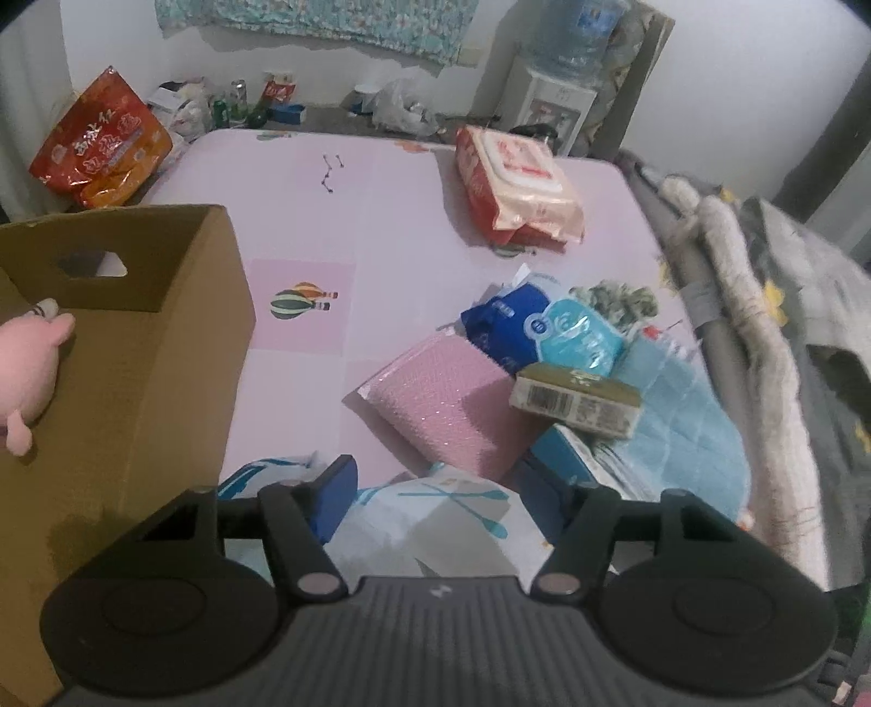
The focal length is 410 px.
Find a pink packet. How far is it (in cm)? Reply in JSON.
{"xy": [441, 403], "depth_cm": 25.4}
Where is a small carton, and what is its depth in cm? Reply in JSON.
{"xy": [577, 400], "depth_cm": 21.7}
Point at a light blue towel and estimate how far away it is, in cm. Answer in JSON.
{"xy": [681, 414], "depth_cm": 25.8}
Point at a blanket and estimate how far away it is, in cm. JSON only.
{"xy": [762, 327], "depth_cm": 31.6}
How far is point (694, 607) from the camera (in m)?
0.048
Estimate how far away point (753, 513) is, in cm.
27.6
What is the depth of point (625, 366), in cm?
26.6
